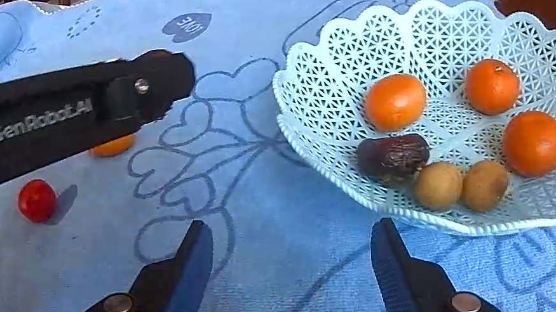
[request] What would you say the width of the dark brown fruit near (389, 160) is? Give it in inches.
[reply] I'd say 1.5 inches.
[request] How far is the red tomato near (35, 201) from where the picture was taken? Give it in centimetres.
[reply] Its depth is about 21.8 centimetres.
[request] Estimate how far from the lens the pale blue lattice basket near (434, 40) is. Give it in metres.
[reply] 0.285 metres.
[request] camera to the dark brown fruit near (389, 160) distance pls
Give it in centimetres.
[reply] I'd say 19.4 centimetres.
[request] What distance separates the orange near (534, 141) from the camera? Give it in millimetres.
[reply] Its depth is about 184 millimetres.
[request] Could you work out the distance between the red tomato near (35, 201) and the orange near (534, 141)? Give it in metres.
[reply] Somewhere around 0.309 metres.
